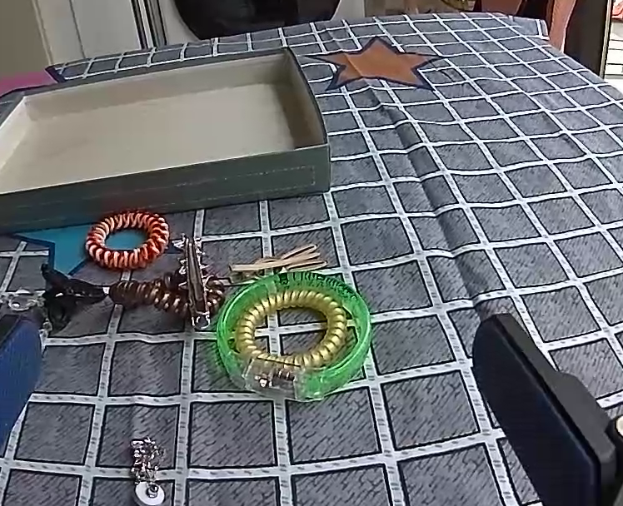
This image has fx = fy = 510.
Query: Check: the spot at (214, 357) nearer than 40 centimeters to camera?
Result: yes
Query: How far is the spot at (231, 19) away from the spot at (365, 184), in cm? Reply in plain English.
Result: As the crow flies, the spot at (231, 19) to the spot at (365, 184) is 119.1 centimeters.
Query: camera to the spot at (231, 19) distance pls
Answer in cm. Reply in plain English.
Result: The spot at (231, 19) lies at roughly 133.8 centimeters from the camera.
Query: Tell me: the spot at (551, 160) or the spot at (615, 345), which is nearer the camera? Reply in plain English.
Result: In this photo, of the spot at (551, 160) and the spot at (615, 345), the one closer to the camera is the spot at (615, 345).
